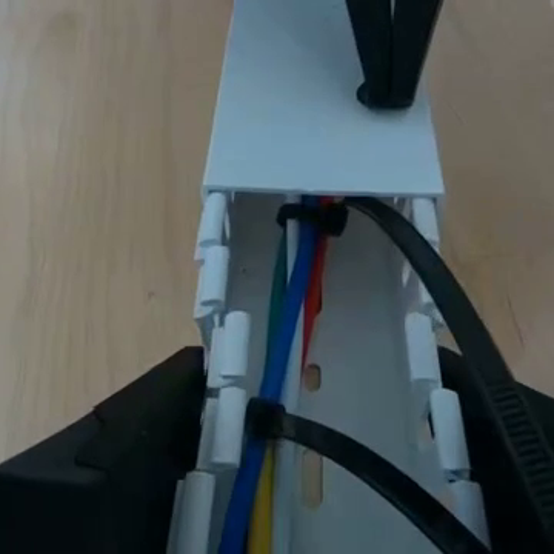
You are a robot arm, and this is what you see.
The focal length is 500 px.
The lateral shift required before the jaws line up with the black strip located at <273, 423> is 1 cm to the left.
